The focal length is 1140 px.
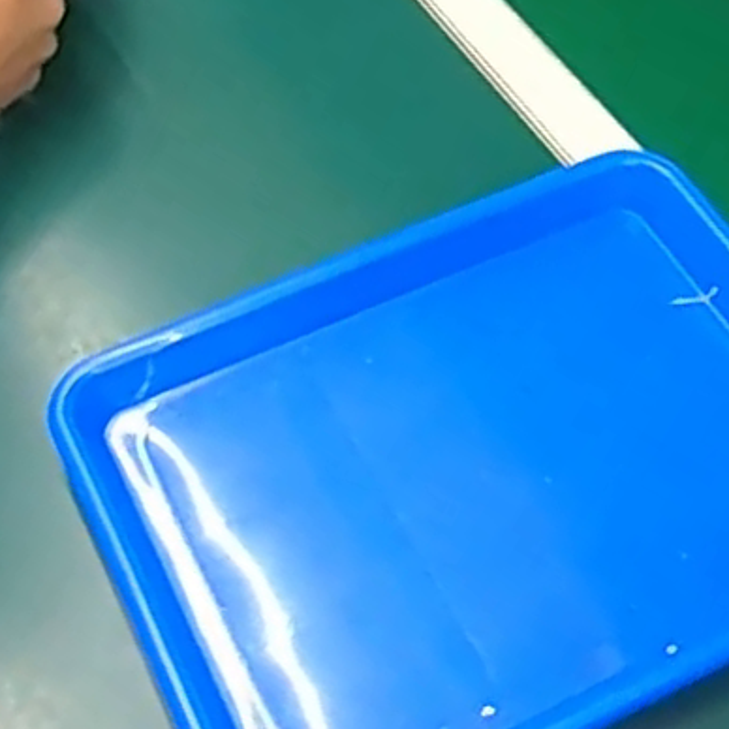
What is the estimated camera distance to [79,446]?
492mm

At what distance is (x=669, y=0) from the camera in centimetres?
80.2

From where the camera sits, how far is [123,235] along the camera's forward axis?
68.8cm

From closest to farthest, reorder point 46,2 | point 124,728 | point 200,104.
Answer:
point 124,728 → point 46,2 → point 200,104

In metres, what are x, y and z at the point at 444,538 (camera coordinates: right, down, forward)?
(0.035, 0.077, 0.502)

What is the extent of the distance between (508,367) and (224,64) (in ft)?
0.94

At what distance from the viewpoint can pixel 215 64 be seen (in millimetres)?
715

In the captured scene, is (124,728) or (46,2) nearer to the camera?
(124,728)

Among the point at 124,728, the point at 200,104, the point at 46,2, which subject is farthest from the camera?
the point at 200,104

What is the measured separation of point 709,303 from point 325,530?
0.733 feet

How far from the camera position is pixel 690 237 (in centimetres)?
57.5

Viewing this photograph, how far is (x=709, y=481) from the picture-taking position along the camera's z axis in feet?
1.77

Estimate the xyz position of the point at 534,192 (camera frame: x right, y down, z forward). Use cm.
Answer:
(8.4, -8.5, 58.1)

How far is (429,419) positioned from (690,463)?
12.8 centimetres

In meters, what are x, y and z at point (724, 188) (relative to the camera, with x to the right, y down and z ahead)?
(0.233, -0.113, 0.761)

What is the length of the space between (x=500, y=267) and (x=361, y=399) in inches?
3.98

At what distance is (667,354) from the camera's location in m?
0.57

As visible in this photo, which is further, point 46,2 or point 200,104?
point 200,104

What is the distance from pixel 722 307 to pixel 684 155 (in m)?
0.24

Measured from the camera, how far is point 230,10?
722 millimetres

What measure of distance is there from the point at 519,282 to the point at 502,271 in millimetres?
10

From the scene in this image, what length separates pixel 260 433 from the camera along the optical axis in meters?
0.52
